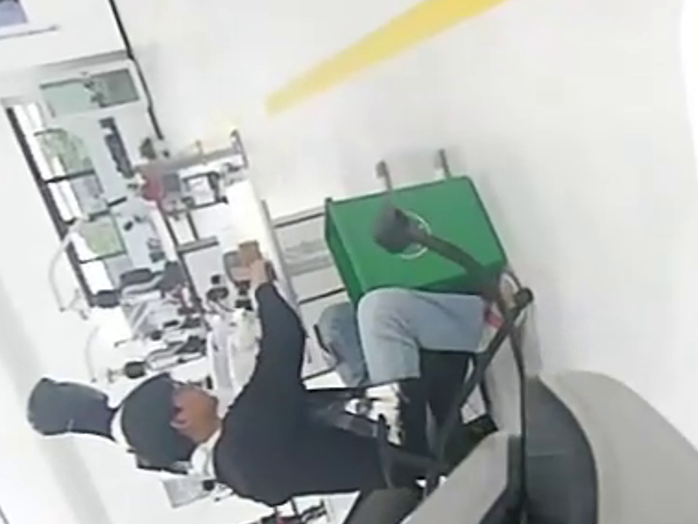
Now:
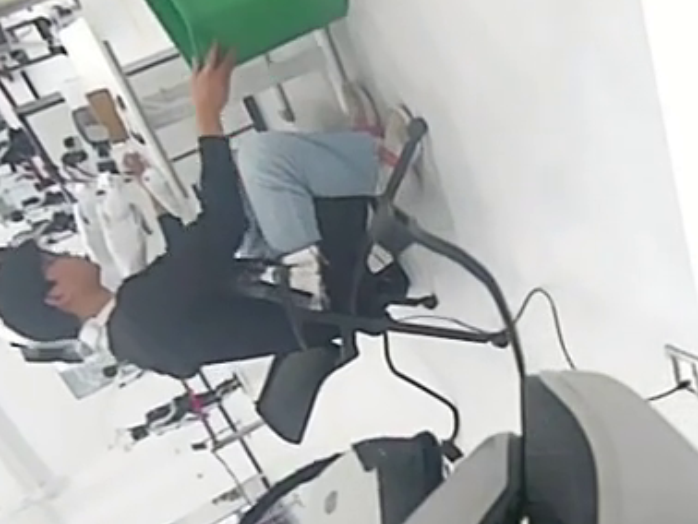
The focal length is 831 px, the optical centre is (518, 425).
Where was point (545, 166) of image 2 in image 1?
[640, 343]
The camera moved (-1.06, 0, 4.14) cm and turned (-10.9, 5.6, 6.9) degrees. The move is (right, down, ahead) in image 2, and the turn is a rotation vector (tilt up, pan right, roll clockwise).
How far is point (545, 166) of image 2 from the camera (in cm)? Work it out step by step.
Same point in image 1: (640, 343)
Lens distortion: small
Without the rotation = (640, 343) rotated by (10.9, -5.6, -6.9) degrees = (540, 170)
Disparity in x = 540 - 545 = -5 px, too small to triangulate
Depth ≈ 181.8 cm
